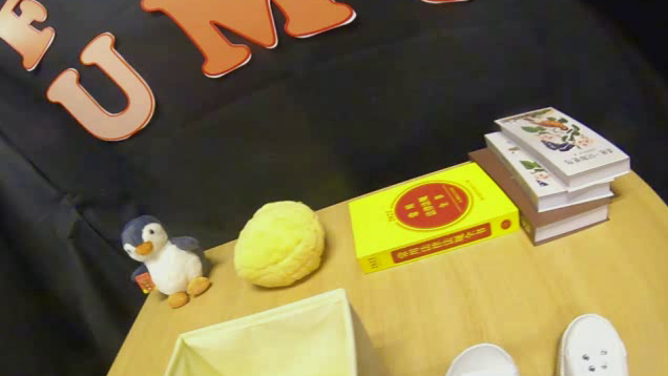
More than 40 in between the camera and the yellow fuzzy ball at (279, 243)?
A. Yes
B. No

B

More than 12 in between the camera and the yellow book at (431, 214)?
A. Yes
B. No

A

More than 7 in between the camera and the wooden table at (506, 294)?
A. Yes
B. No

A

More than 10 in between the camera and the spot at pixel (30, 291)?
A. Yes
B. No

A

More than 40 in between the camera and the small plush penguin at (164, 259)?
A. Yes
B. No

B

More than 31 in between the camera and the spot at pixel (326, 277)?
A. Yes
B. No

B

